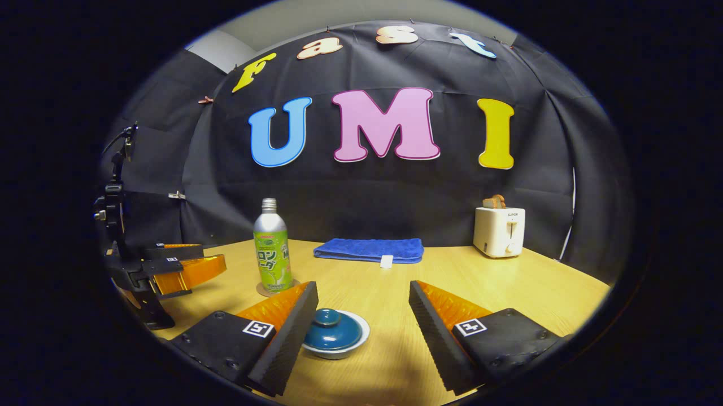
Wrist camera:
**So how far away from us is the spot at (271, 320) in this picture? [m]**
About 0.075 meters.

**Can you measure the spot at (228, 146) to the spot at (396, 209)? [m]**
About 0.970 meters.

**I'd like to know the distance between the spot at (240, 306) and the spot at (503, 277). [m]**
About 0.546 meters.

